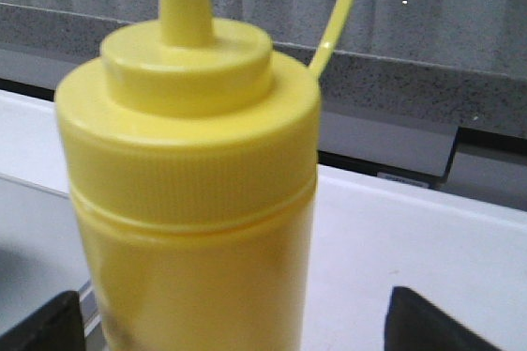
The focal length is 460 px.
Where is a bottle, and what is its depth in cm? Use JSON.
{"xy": [188, 126], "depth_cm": 9.1}
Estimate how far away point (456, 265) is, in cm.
28.9
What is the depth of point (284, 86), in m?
0.106
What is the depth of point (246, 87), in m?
0.095
